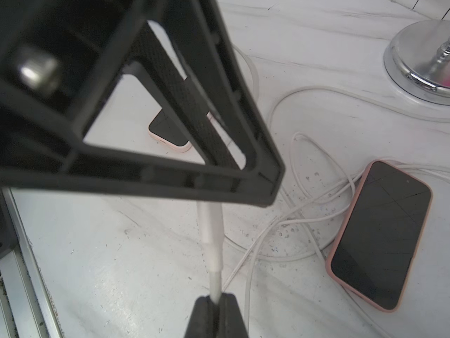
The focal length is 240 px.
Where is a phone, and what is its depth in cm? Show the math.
Pixel: (375, 245)
Endpoints: (357, 294), (408, 174)
Span in the image = √((408 - 357)² + (294 - 174)²) = 130 px
Actual span ≈ 14.9 cm
Depth = focal length · actual span / span in the image = 240 · 14.9 / 130 = 27.5 cm
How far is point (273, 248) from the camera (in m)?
0.28
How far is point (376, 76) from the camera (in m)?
0.37
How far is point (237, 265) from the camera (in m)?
0.27
